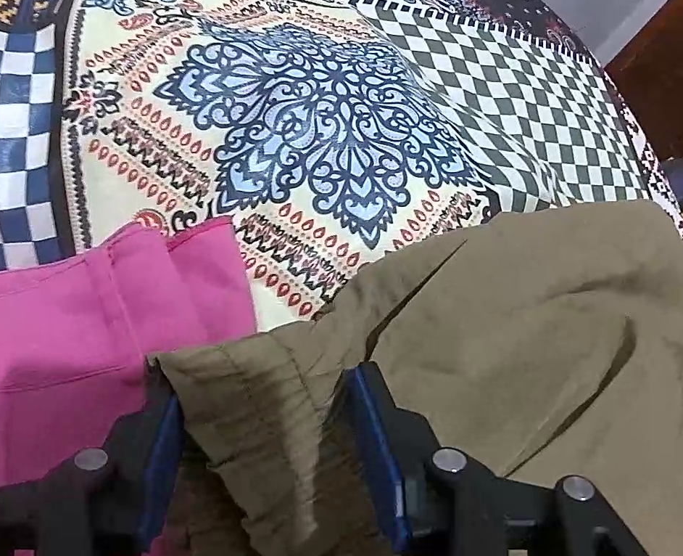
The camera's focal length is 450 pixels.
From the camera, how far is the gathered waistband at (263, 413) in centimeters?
roughly 11.5 cm

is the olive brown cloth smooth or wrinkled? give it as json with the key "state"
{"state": "wrinkled"}

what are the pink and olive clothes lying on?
a patterned bedspread

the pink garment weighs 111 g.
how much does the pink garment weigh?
the pink garment weighs 111 g.

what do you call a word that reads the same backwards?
a palindrome

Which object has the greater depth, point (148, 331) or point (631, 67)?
point (631, 67)

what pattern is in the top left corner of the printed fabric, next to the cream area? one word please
checkered

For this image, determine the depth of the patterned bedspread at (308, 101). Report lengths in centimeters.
roughly 16.8 cm

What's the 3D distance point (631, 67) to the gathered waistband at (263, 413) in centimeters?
roughly 231.3 cm

